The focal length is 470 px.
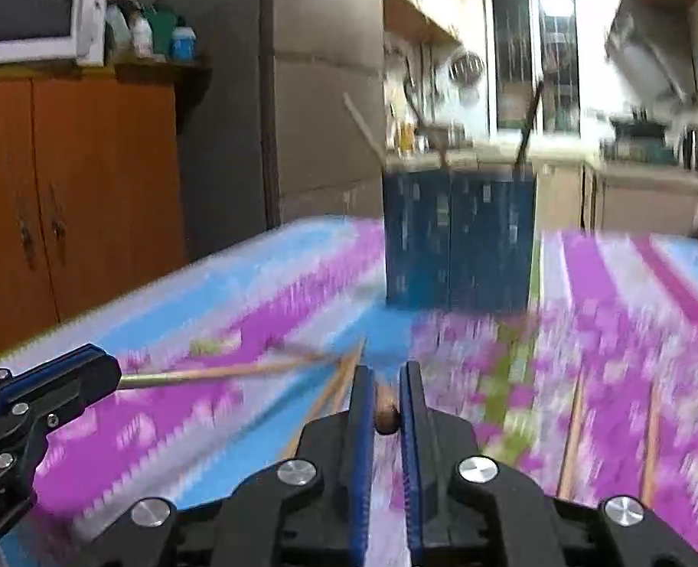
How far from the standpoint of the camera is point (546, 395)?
300mm

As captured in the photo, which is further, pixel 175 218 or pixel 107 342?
pixel 175 218

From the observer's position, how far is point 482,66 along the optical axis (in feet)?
10.80

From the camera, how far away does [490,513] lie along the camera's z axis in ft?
0.22

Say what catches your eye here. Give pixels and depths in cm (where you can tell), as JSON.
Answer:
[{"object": "microwave", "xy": [16, 11]}, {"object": "fridge", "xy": [246, 51], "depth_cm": 102.5}, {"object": "orange cabinet", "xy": [10, 205], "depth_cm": 71.7}]

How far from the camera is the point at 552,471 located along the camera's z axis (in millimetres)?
225

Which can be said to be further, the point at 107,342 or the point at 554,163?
the point at 554,163

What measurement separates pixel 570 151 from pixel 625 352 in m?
3.13

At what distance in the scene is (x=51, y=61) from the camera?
0.72 m

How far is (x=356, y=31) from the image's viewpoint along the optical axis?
49.14 inches

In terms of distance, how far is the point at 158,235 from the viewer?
108.0cm

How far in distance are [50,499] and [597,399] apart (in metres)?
0.35

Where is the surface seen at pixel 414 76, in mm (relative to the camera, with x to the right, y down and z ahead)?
(481, -1584, 3325)

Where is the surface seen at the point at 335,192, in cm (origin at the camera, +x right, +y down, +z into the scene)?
(-3.8, -24.8, 127.2)

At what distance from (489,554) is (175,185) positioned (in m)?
1.18

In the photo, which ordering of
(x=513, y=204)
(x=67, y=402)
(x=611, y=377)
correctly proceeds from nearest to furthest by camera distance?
(x=67, y=402)
(x=611, y=377)
(x=513, y=204)

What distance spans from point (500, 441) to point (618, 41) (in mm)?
2995

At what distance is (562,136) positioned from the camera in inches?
130.74
